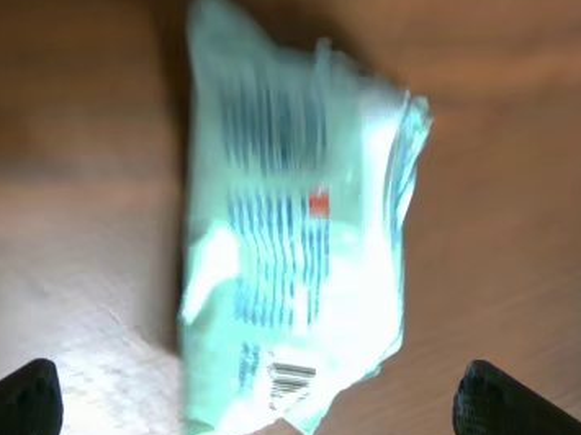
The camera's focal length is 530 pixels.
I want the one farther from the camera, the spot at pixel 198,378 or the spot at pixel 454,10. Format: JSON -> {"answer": "spot at pixel 454,10"}
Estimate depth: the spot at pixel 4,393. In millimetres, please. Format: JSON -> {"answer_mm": 76}
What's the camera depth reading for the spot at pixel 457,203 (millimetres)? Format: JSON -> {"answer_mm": 202}
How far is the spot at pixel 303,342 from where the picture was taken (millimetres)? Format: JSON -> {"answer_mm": 138}
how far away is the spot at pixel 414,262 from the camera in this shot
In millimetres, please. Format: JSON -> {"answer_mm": 200}
